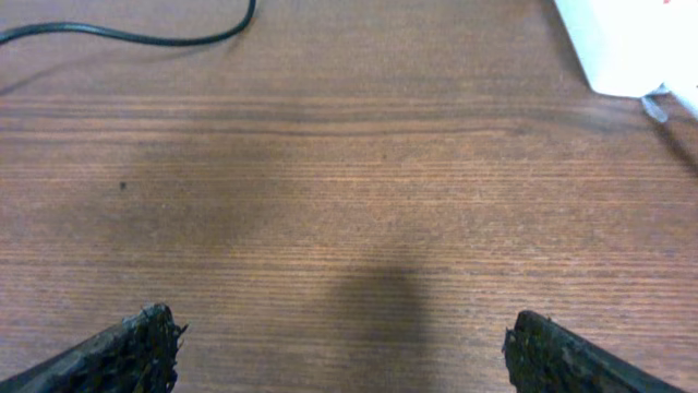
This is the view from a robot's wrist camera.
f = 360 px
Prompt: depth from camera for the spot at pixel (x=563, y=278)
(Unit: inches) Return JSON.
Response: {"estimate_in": 5.6}

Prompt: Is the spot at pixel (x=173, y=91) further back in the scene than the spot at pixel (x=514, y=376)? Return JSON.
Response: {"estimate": true}

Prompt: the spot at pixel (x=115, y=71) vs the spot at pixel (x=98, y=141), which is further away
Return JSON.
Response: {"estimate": "spot at pixel (x=115, y=71)"}

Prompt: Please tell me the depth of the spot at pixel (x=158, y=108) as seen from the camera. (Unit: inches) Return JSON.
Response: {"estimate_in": 8.1}

